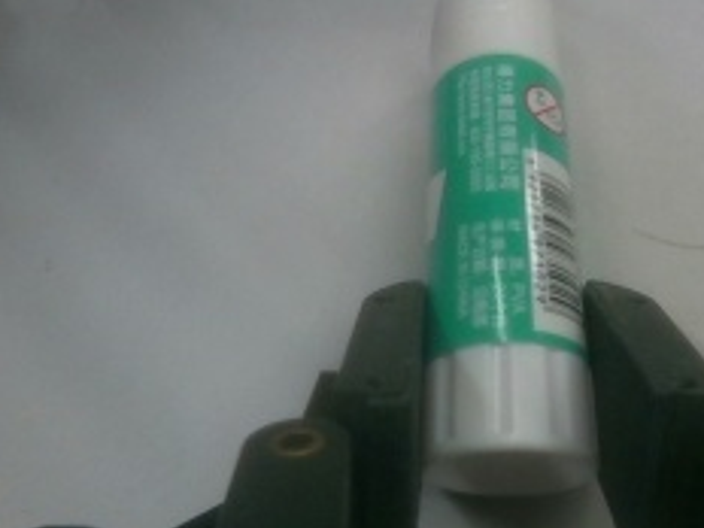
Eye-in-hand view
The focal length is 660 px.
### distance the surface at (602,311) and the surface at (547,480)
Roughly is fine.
2 cm

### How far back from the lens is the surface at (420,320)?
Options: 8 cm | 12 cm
8 cm

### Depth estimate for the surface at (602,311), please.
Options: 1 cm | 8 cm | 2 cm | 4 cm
8 cm

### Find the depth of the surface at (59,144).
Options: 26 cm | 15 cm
15 cm

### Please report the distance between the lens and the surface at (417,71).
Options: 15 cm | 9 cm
15 cm

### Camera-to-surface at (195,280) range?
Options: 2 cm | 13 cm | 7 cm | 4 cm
13 cm

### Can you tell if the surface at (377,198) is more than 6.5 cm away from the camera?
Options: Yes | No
Yes

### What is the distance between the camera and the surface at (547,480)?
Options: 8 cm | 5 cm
8 cm

